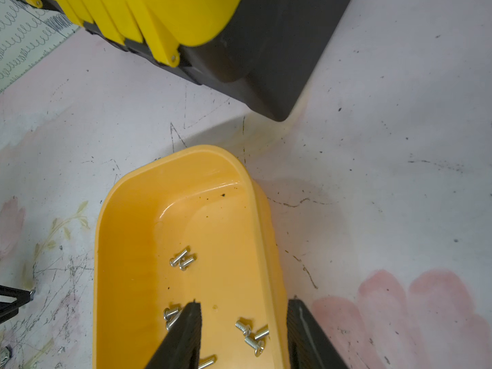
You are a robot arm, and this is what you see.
Which way is the screw near (257, 344) from the fingertips, left or right, and how far?
Right by 1.2 cm.
How far past the fingertips, in the pointing direction, is the screw near (257, 344)?
[A] 8.5 cm [B] 1.9 cm [C] 3.1 cm [D] 5.2 cm
D
Teleop question: on the wrist feed, do I drive up or down to aim at the screw near (257, 344)?
[A] down [B] up
A
